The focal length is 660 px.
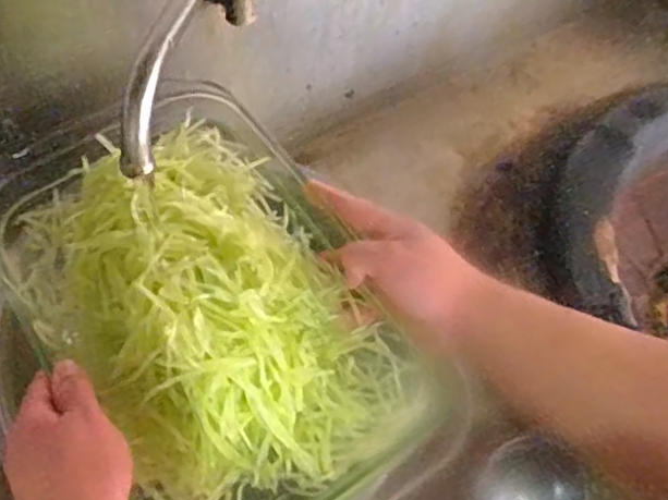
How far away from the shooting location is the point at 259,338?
17.30 inches

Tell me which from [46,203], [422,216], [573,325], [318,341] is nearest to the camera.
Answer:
[573,325]

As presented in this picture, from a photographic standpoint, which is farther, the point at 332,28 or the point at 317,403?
the point at 332,28

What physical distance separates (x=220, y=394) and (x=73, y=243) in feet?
0.581

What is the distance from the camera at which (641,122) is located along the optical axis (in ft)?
2.347

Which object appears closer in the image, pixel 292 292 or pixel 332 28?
pixel 292 292

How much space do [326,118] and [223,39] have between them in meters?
0.216

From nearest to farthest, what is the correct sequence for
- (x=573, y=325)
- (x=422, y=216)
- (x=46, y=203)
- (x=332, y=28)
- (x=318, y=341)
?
(x=573, y=325), (x=318, y=341), (x=46, y=203), (x=332, y=28), (x=422, y=216)

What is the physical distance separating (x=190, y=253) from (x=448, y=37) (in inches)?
21.60

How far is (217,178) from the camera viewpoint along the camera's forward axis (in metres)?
0.546

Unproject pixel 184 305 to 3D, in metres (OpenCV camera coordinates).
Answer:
(-0.101, 0.037, 0.438)

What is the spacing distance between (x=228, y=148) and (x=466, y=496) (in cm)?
38.7

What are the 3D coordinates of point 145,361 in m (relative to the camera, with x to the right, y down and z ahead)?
(-0.130, 0.076, 0.444)

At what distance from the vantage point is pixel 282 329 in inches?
18.19

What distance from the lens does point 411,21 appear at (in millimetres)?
800

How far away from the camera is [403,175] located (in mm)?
850

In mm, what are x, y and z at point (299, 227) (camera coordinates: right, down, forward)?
(-30, -19, 540)

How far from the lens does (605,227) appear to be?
68.4cm

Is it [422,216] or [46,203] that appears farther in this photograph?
[422,216]

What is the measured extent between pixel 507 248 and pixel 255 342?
37.3cm

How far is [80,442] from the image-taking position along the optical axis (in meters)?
0.374

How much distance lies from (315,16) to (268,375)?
0.402 metres

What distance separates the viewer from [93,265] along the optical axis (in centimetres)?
48.8
